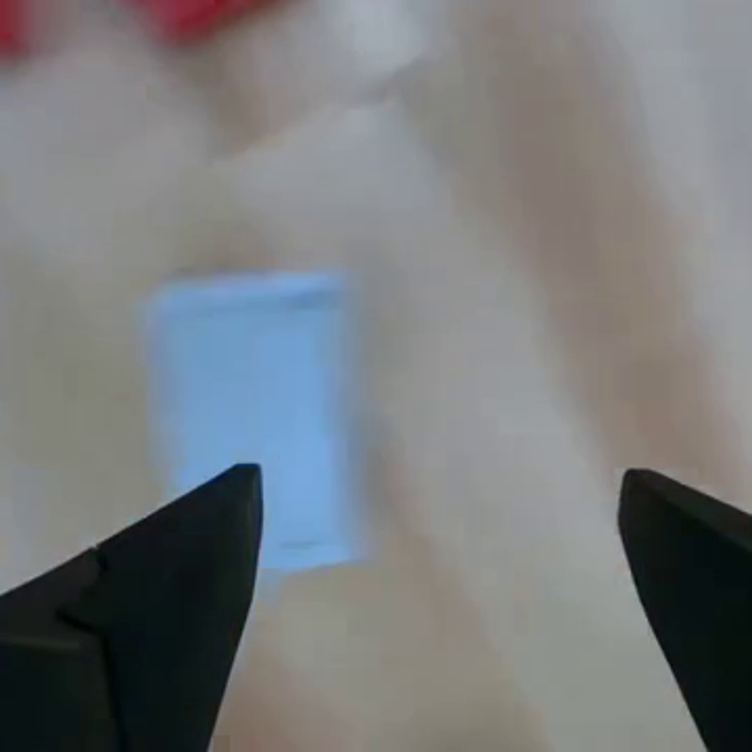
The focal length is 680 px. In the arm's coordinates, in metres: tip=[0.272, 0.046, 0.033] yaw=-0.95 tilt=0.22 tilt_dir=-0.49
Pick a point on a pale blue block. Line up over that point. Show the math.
Pale blue block: at (260, 414)
Going straight down, the gripper lands at: (387, 411)
Offset right in the image ≈ -0.028 m
Offset up in the image ≈ 0.007 m
Image right, in the arm's axes = (cos(yaw), sin(yaw)) = (cos(-0.95), sin(-0.95)) = (0.582, -0.813)
Image up, in the arm's axes = (-sin(yaw), cos(yaw)) = (0.813, 0.582)
Move = offset right × image right + offset up × image up = -0.028 × (0.582, -0.813) + 0.007 × (0.813, 0.582) = (-0.011, 0.027) m
New position = tip + move = (0.272, 0.046) + (-0.011, 0.027) = (0.261, 0.073) m
Length of the move = √((-0.011)² + 0.027²) = 0.029 m
Already lined up (within 0.02 m)? 0.029 ≥ 0.02, so no
